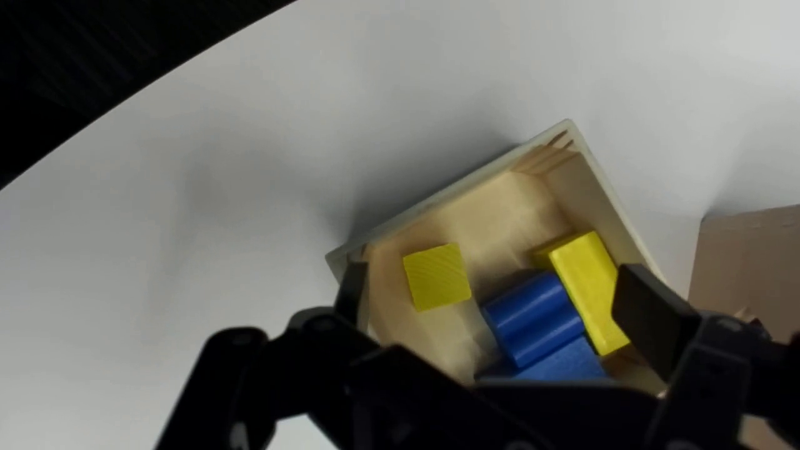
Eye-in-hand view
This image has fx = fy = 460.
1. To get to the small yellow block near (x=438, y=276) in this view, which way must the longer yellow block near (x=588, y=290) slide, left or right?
left
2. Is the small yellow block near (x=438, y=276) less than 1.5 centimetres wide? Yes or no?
no
